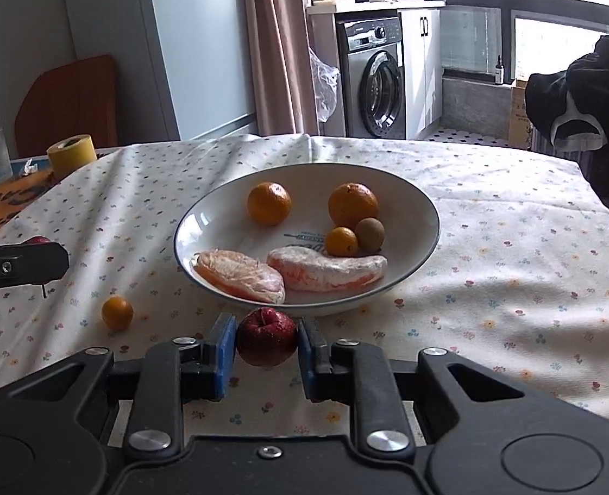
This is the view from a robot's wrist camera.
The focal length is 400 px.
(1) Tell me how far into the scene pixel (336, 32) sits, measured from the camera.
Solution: 60.9 inches
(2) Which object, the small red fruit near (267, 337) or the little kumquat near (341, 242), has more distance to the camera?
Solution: the little kumquat
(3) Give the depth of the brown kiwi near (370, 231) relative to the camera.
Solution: 12.5 inches
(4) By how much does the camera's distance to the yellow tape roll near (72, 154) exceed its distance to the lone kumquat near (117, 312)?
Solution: 11.1 inches
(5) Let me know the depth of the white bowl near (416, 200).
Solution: 13.2 inches
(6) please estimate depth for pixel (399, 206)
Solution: 13.5 inches
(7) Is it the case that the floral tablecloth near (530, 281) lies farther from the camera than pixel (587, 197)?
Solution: no
